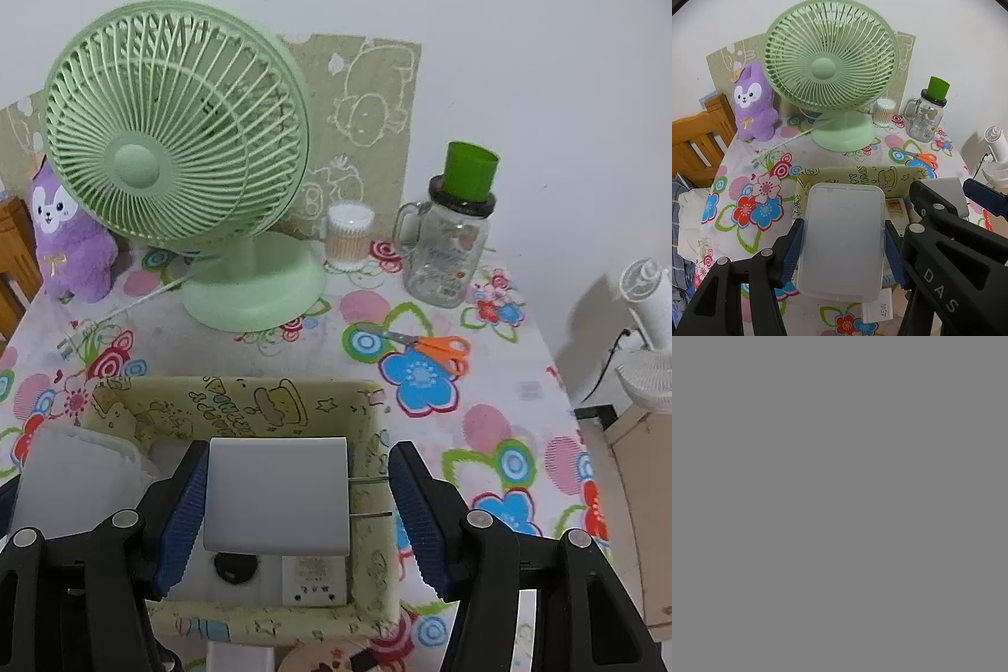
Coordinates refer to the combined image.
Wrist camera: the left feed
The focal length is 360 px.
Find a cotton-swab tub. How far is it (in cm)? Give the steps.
Pixel: (350, 235)
Edge pixels: (324, 235), (372, 237)
Size in the image = √((372 - 324)² + (237 - 235)²) = 48 px
Actual size ≈ 5.7 cm
Depth = focal length × actual size / size in the image = 360 × 5.7 / 48 = 42.8 cm
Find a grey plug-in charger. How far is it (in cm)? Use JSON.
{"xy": [276, 490], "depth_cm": 10.5}
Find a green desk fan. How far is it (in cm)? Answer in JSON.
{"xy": [176, 168], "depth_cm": 19.7}
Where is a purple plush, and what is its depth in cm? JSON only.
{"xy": [70, 249], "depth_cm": 36.7}
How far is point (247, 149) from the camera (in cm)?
18.9
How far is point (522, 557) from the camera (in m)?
0.063
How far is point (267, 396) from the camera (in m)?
0.233
